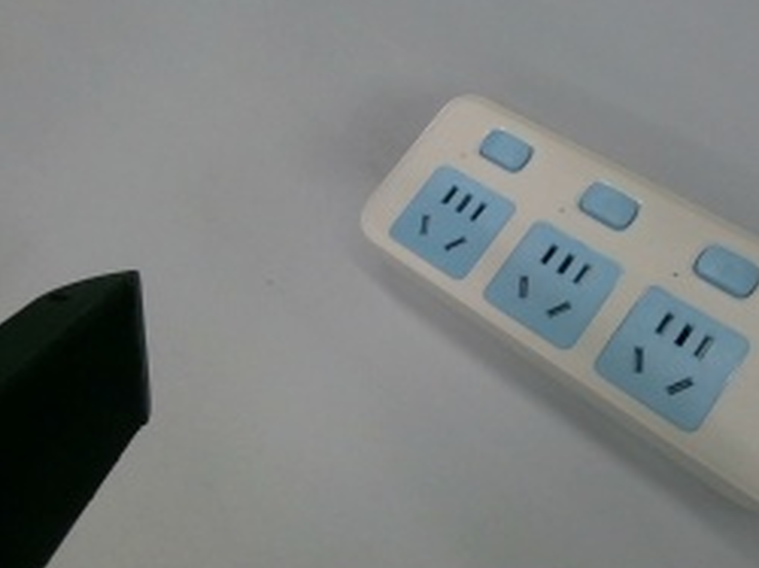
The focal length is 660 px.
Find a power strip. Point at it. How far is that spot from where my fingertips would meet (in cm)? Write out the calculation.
Where the fingertips would meet: at (445, 281), depth ≈ 11.2 cm
Power strip: at (633, 293), depth ≈ 20.7 cm
Ahead = object depth − fingertip depth = 20.7 − 11.2 = 9.5 cm
Right of the fingertips ≈ 6.6 cm
Down from the fingertips ≈ 0.9 cm
Total distance = √(ahead² + right² + down²) = √(9.5² + 6.6² + 0.9²) = 11.6 cm
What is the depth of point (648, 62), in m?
0.270
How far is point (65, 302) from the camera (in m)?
0.082
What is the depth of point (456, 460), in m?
0.228
